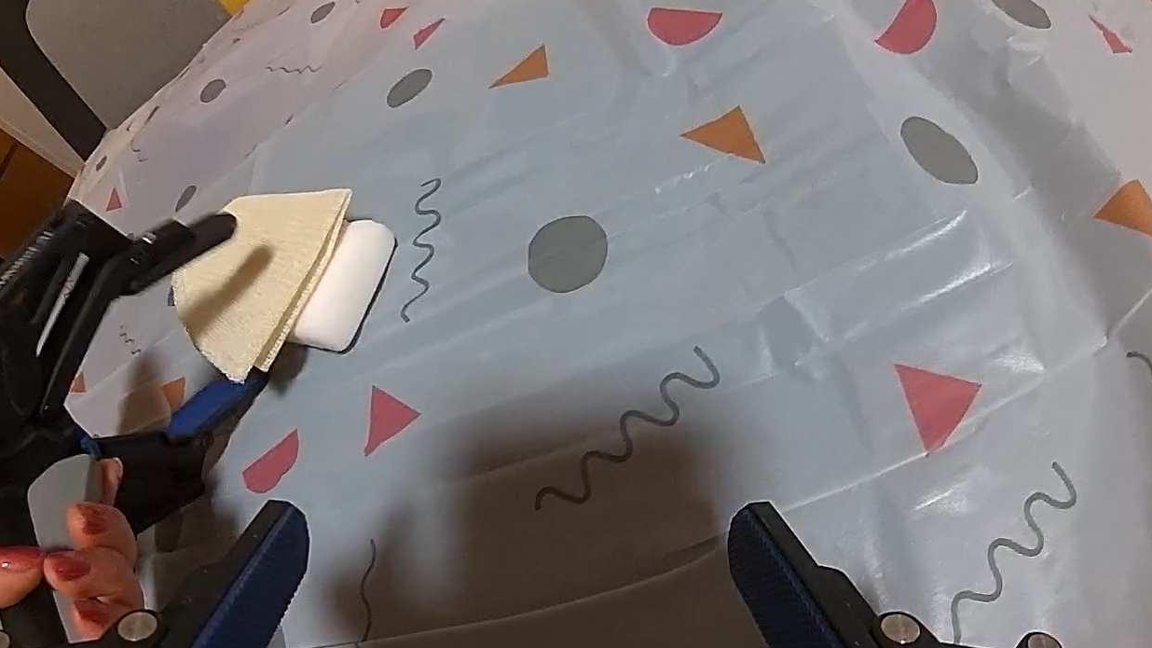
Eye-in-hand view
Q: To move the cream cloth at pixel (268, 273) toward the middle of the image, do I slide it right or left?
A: Right
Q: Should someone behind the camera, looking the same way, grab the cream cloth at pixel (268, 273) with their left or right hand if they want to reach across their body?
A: Right
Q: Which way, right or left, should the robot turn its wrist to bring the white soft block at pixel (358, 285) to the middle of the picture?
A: Left
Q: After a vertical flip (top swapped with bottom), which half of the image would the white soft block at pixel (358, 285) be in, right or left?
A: Left
